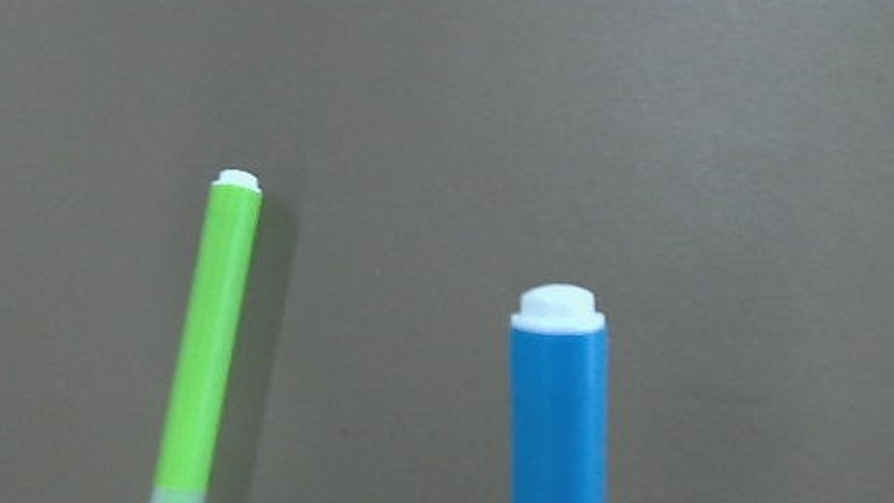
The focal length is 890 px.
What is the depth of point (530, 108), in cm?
29.2
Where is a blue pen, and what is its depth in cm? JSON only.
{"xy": [559, 336], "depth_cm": 14.2}
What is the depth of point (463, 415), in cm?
27.1
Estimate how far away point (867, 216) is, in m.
0.28
